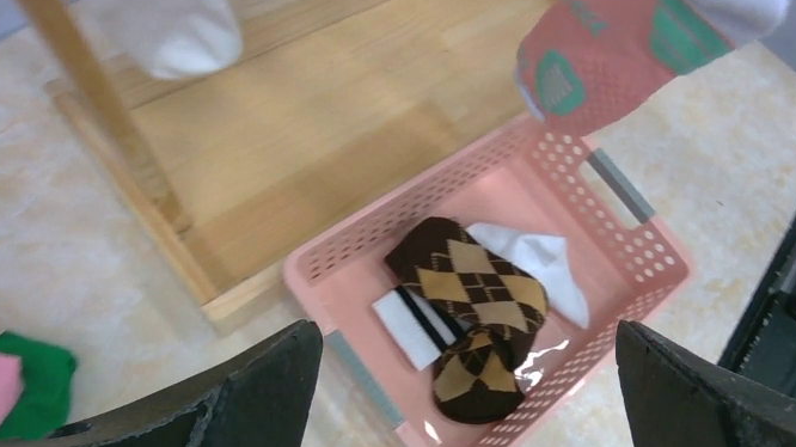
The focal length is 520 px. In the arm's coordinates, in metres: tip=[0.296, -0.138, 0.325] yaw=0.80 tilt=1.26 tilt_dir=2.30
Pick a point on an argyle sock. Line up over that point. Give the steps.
Argyle sock: at (470, 283)
Spot straight below the gripper: (399, 418)
Error right in the image ≈ 0.058 m
Error up in the image ≈ 0.117 m
Image right, in the arm's axes = (cos(yaw), sin(yaw)) = (cos(0.80), sin(0.80)) = (0.697, 0.717)
Image up, in the arm's axes = (-sin(yaw), cos(yaw)) = (-0.717, 0.697)
Move = error right * image right + error up * image up = 0.058 * (0.697, 0.717) + 0.117 * (-0.717, 0.697) = (-0.043, 0.123) m
Goal = tip + move = (0.296, -0.138) + (-0.043, 0.123) = (0.253, -0.015) m
Length of the move = sqrt((-0.043)^2 + 0.123^2) = 0.130 m
Lined up before the move (within 0.02 m)? 0.130 >= 0.02, so no
